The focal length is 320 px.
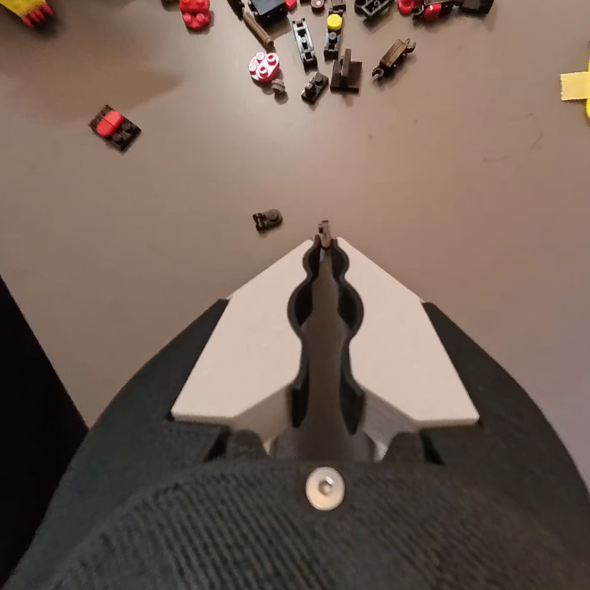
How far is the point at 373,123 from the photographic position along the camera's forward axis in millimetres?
161

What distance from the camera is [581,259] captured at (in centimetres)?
13.9

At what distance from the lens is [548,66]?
146 mm

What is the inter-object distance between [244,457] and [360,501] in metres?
0.022

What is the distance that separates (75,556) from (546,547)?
2.54 inches

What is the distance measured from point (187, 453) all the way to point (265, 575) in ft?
0.081

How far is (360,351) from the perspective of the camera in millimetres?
79

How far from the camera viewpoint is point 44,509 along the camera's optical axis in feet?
0.597

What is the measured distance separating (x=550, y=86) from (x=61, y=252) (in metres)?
0.276

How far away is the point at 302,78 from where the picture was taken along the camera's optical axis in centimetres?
16.8

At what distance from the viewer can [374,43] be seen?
0.163 metres

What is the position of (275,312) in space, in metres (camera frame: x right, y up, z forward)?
(-0.005, -0.004, 0.092)

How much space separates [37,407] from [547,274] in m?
0.266

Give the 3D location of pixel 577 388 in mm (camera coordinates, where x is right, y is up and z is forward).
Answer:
(130, -42, 137)

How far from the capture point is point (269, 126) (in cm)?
17.0

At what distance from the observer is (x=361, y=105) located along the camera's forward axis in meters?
0.162

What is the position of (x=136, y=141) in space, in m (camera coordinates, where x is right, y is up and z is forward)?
(-0.086, 0.087, 0.182)

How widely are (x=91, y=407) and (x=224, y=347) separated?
5.14 inches
